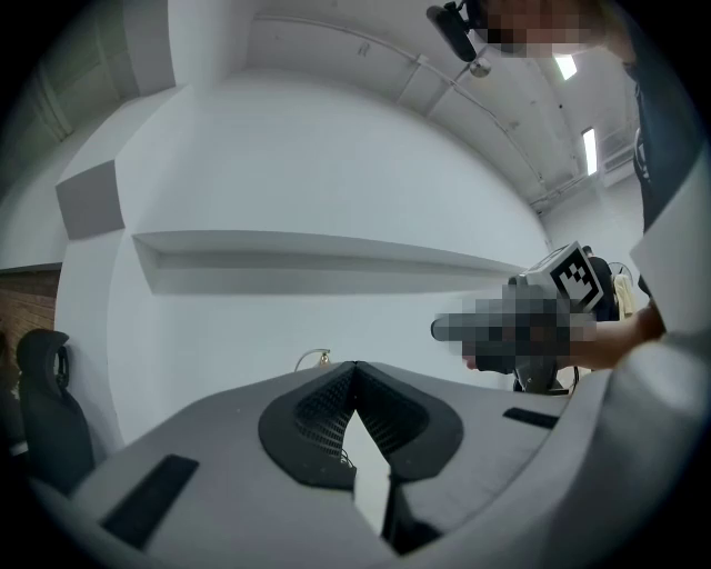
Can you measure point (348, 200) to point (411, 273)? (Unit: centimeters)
That's roughly 43.5 centimetres.
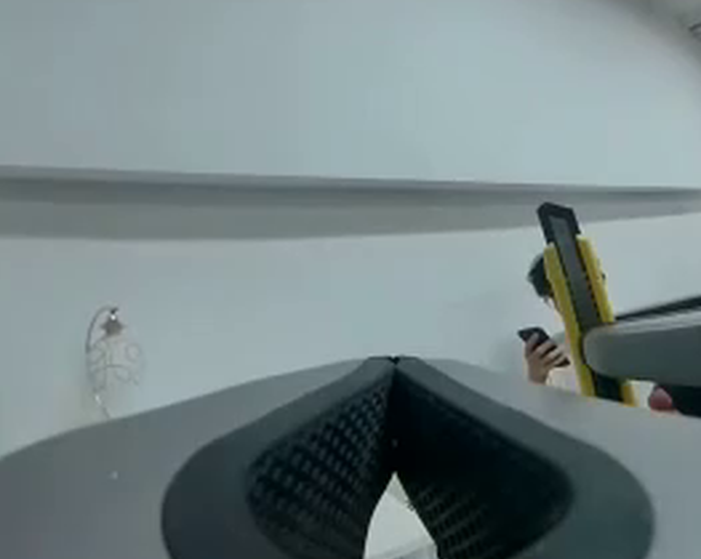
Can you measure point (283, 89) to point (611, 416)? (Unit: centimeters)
That's roughly 107.5 centimetres.
